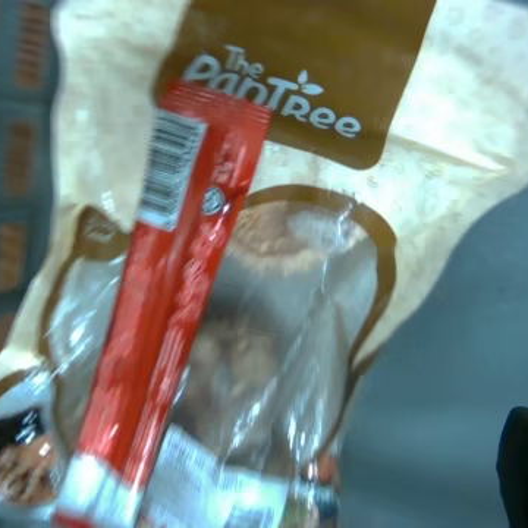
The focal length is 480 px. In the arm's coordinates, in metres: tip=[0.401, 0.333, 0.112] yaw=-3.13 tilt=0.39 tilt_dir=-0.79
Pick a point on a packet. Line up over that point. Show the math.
Packet: pixel (365, 203)
Where the gripper would land: (289, 336)
Offset right in the picture ≈ 0.022 m
Offset up in the picture ≈ 0.044 m
Picture right, in the arm's axes = (cos(yaw), sin(yaw)) = (cos(-3.13), sin(-3.13)) = (-1.000, -0.012)
Picture up, in the arm's axes = (-sin(yaw), cos(yaw)) = (0.012, -1.000)
Move = offset right * picture right + offset up * picture up = 0.022 * (-1.000, -0.012) + 0.044 * (0.012, -1.000) = (-0.021, -0.044) m
Target = tip + move = (0.401, 0.333) + (-0.021, -0.044) = (0.380, 0.289) m
Distance to move = sqrt((-0.021)^2 + (-0.044)^2) = 0.049 m
Lined up to begin with (within 0.02 m)? 0.049 >= 0.02, so no
